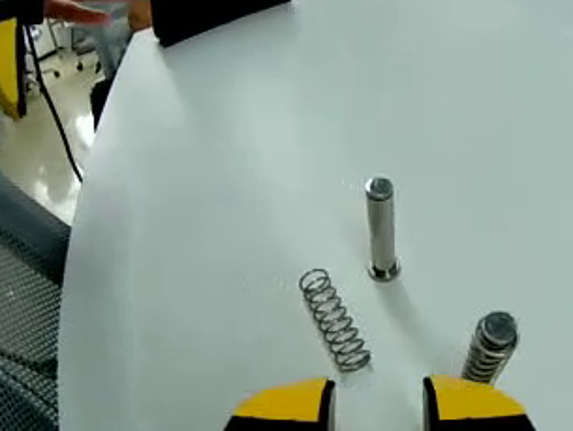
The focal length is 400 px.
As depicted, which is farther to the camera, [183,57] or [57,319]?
[183,57]

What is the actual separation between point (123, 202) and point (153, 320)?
11.8 centimetres

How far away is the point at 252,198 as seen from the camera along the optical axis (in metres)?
0.261

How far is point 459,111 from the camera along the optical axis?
0.939 feet

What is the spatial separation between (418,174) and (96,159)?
0.953 feet

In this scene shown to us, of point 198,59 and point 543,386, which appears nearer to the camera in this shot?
point 543,386

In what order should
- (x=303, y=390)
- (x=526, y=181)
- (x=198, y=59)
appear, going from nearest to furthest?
(x=303, y=390) < (x=526, y=181) < (x=198, y=59)

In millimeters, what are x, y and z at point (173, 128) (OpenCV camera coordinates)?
(-107, -77, 352)

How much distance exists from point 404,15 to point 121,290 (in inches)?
18.61

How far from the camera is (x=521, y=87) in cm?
29.9

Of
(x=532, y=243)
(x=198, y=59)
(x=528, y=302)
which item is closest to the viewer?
(x=528, y=302)

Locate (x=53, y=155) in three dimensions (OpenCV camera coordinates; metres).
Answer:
(-1.445, -0.327, 2.100)

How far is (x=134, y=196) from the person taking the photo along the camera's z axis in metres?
0.292

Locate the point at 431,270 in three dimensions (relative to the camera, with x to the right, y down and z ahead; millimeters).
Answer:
(73, 29, 193)

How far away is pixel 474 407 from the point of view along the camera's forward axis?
0.256 ft

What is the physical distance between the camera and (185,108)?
0.379 meters

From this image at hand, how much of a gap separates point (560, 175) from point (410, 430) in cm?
19.2

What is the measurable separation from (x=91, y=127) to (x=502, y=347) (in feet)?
8.363

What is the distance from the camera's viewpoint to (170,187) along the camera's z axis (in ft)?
0.951

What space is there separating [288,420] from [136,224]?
0.698 feet

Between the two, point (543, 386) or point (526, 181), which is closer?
point (543, 386)

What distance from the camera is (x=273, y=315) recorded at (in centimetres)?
19.5

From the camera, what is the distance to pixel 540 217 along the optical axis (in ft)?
0.650
